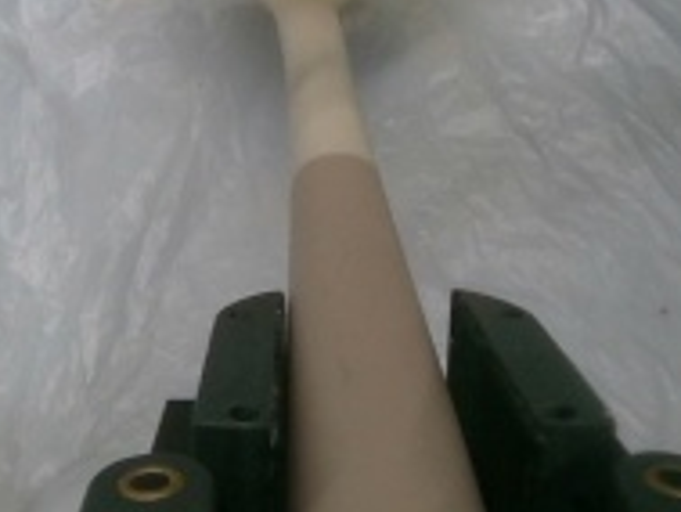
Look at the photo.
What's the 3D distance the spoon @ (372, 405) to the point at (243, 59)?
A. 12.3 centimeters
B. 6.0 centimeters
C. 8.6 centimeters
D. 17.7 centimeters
D.
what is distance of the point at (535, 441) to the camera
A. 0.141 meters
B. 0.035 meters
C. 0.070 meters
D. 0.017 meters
C.
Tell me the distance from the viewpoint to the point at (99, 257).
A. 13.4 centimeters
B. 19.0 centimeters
B.
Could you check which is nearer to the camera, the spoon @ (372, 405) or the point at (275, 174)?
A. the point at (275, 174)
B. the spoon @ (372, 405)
B.
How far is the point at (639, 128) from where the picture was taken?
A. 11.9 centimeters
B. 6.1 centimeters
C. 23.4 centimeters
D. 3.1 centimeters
C.
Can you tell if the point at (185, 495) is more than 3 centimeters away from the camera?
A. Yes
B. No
A.
